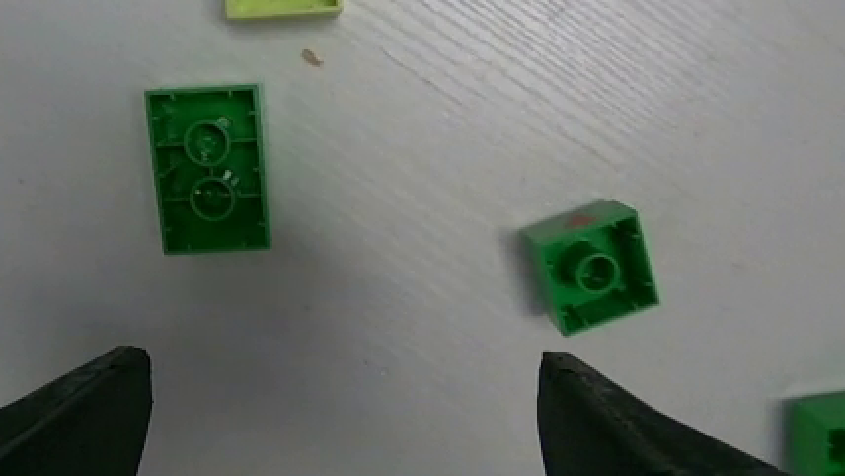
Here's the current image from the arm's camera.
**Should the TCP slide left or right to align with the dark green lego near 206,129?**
left

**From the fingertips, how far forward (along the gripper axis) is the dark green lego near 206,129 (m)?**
0.092

